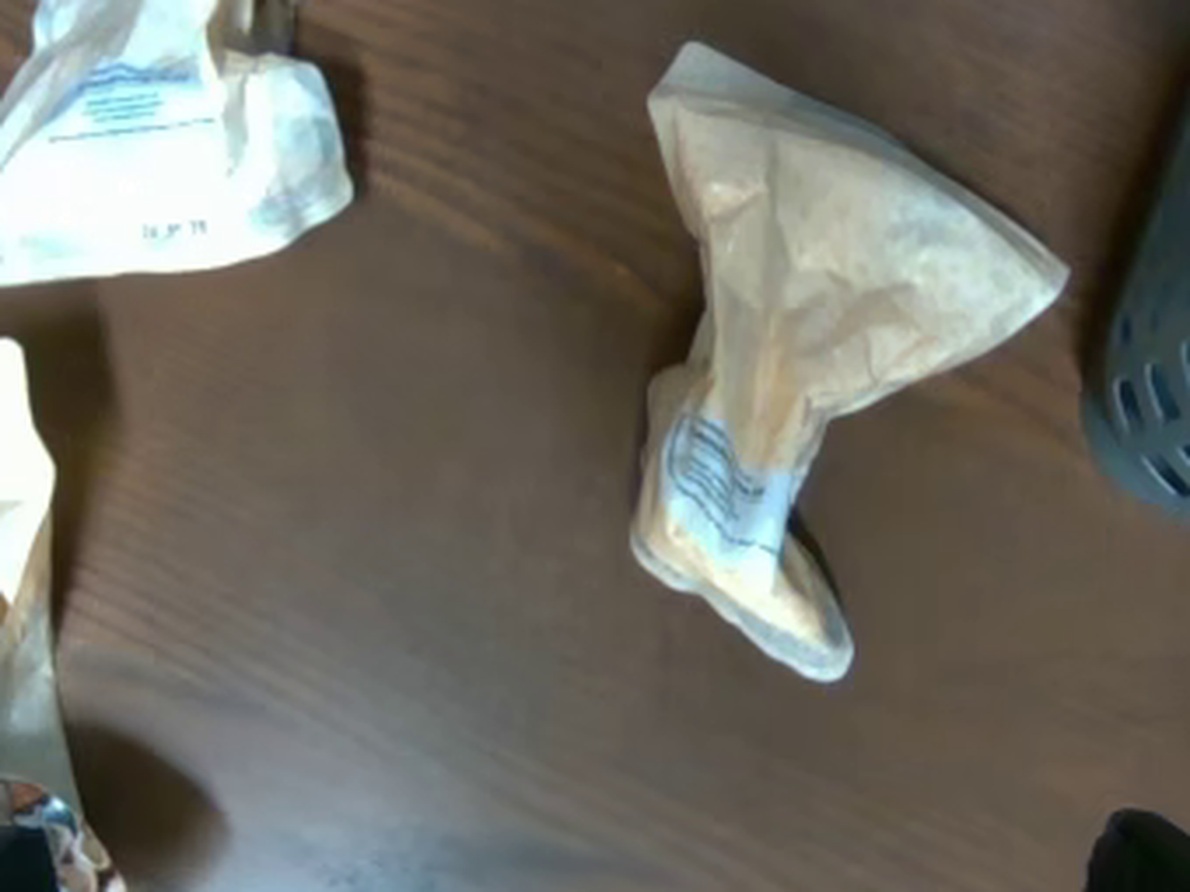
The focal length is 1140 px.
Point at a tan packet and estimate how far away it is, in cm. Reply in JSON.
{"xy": [876, 274], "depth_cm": 37.2}
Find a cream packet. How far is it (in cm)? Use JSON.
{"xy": [159, 159], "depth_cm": 36.2}
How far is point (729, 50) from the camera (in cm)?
42.1
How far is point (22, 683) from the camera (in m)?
0.373
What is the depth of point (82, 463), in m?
0.398
